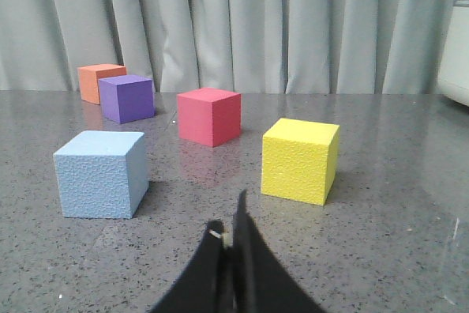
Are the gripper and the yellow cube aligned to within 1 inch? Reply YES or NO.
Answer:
NO
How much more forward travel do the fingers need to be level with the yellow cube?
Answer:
8.7 inches
